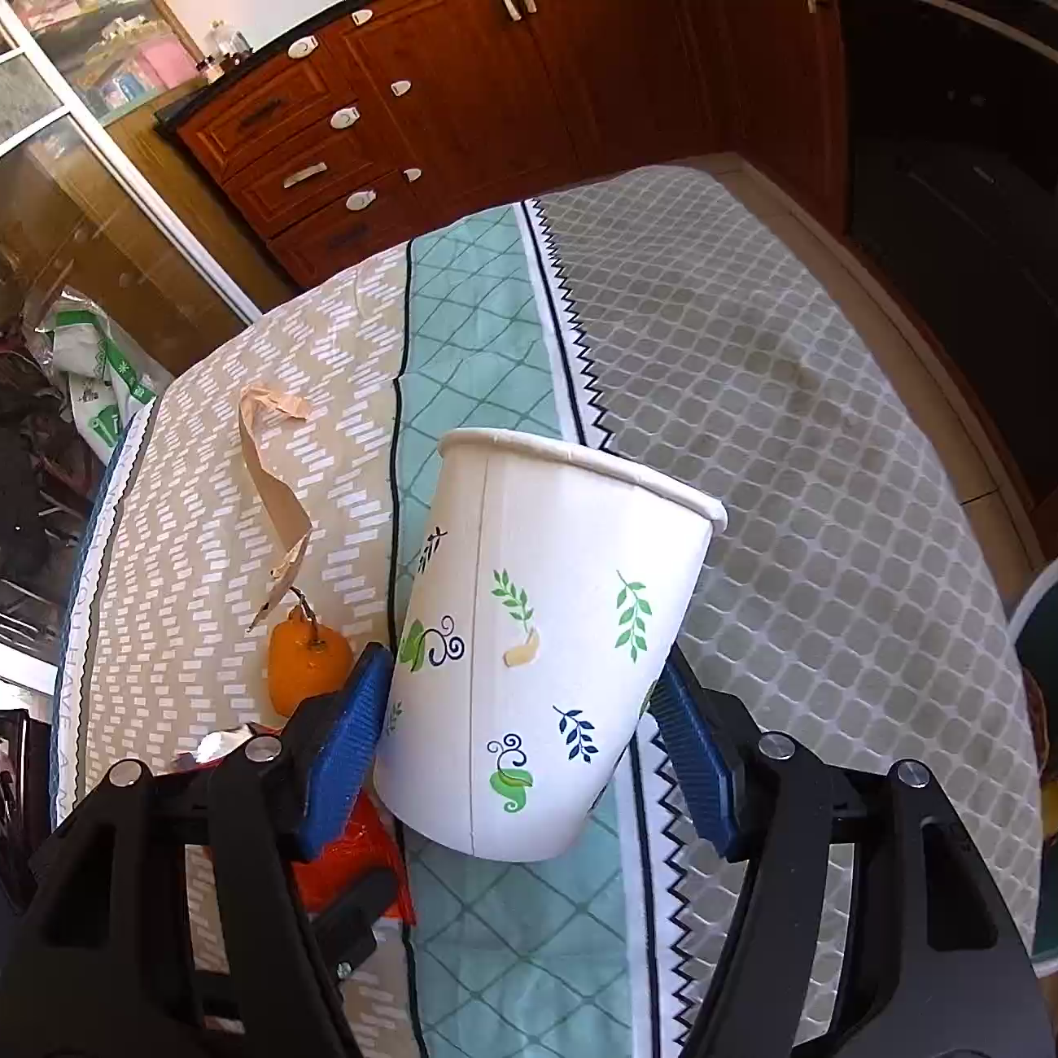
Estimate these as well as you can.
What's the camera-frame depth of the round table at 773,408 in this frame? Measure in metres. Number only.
0.168

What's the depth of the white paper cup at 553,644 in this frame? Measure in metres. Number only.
0.086

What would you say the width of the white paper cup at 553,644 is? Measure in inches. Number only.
2.0

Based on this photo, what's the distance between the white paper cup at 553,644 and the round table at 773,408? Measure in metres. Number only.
0.138

